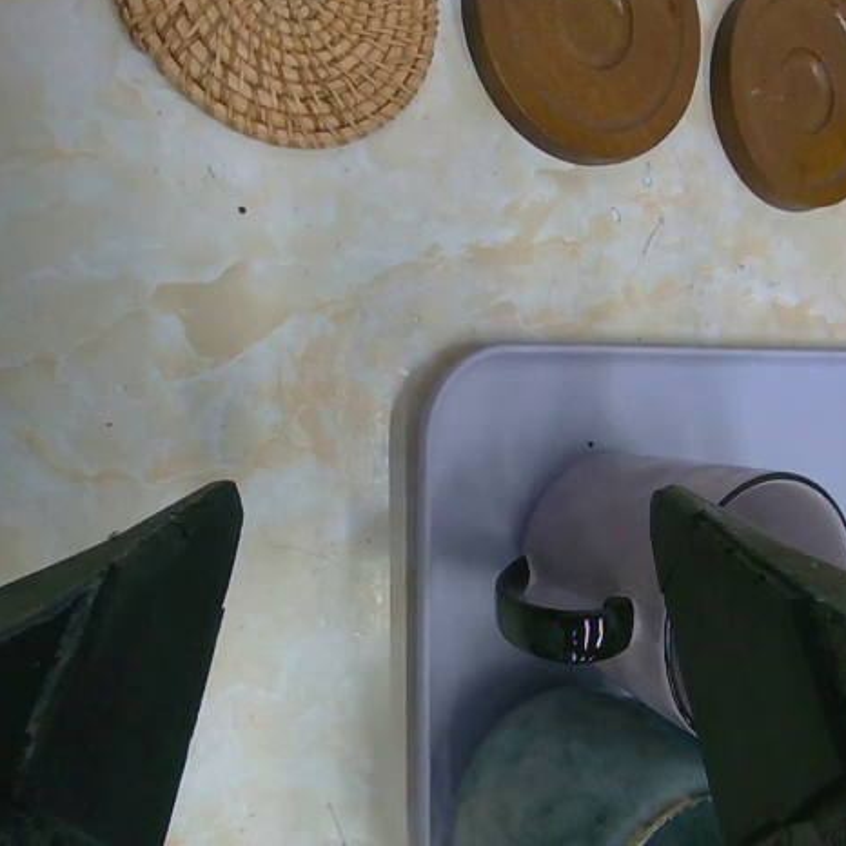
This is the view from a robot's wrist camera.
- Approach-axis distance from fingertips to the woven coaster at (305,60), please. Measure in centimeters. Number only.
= 15.2
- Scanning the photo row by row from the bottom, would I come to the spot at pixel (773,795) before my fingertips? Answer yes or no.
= Yes
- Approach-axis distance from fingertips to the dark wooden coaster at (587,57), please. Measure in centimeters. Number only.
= 20.2
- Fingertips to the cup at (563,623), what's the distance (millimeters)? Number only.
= 75
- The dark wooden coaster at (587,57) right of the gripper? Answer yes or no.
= Yes
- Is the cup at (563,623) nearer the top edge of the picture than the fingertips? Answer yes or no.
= No
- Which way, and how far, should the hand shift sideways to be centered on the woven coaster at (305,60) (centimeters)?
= left: 4.6
